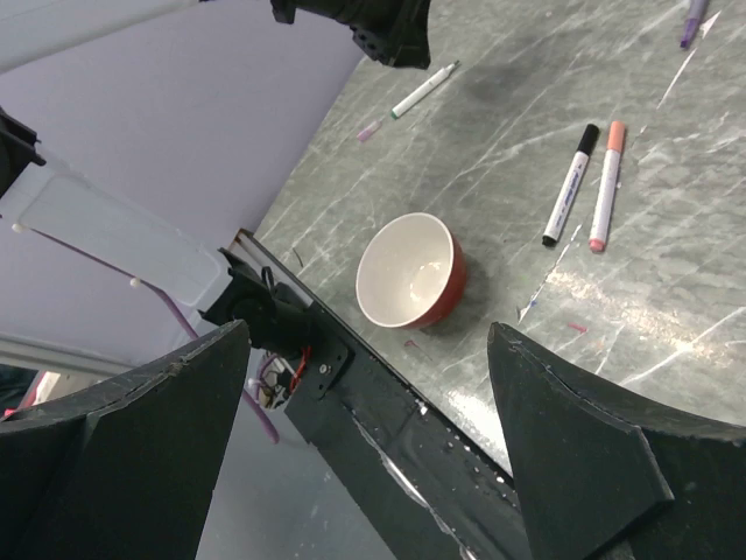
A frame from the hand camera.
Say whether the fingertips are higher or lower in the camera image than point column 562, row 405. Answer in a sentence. The fingertips are higher in the camera image.
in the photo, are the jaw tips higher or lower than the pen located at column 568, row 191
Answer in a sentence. In the photo, the jaw tips appear lower than the pen located at column 568, row 191.
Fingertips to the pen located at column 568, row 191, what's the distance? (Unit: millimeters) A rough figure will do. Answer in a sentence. That's about 332 mm.
